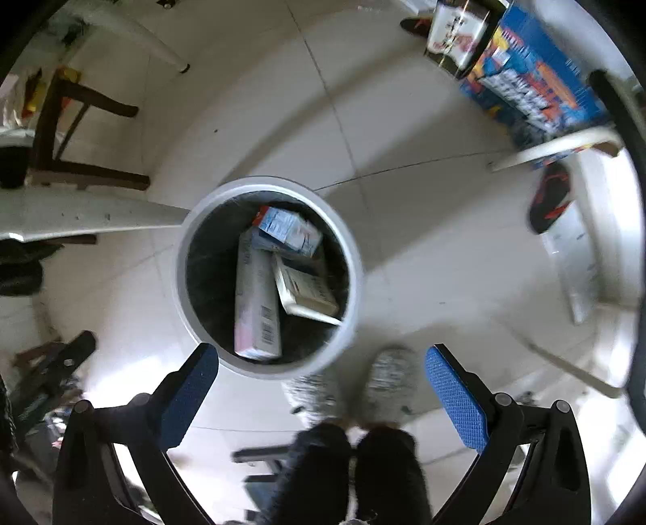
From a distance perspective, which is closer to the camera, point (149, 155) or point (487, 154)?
point (487, 154)

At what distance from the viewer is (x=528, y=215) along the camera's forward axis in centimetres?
43.7

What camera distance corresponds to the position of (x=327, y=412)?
46.4cm

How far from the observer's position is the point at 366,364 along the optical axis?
548 mm

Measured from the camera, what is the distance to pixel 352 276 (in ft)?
0.764

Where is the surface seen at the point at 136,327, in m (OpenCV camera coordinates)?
(-0.630, 0.181, 0.664)

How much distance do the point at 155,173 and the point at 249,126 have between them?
1.097ft

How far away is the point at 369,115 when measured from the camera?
47.3 cm

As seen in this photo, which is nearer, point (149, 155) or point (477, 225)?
point (477, 225)

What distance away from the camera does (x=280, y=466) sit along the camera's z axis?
58.3cm

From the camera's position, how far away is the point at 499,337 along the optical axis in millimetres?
487

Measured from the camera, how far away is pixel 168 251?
0.601 m

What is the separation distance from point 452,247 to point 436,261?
0.163 feet

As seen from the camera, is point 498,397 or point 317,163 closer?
point 498,397

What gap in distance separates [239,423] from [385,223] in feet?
2.258

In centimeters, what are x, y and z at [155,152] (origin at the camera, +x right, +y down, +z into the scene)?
(-51.3, -37.5, 57.6)

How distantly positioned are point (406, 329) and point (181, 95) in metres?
0.925

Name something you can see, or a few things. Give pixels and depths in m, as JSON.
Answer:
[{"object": "milk carton", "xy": [291, 232], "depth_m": 0.275}, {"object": "round white trash bin", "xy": [267, 279], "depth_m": 0.322}, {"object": "long pale box", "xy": [256, 299], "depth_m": 0.299}]
